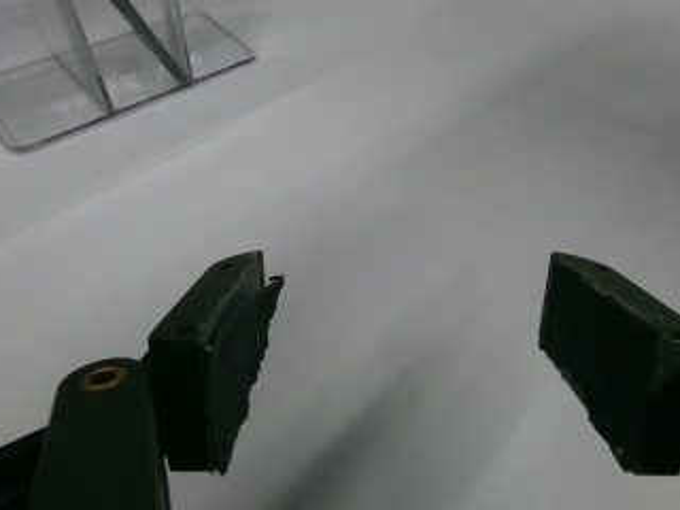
Please report the distance between the lens and the holder at 75,96. No need to be exact. Maybe 20 centimeters.
Does the point at 462,41 lie farther from the camera than the point at 387,290? Yes.
Estimate the distance that separates the point at 487,236 and the holder at 75,96. No need to be exact. Around 19 centimeters.
